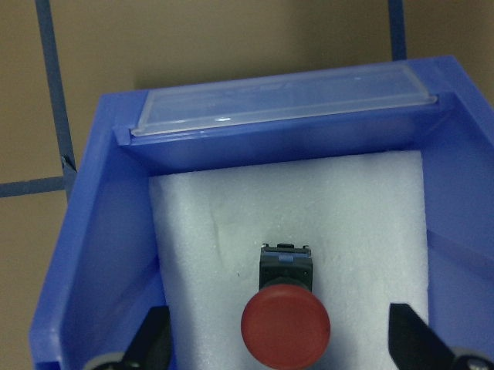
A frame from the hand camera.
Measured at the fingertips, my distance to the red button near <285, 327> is 0.3 in.
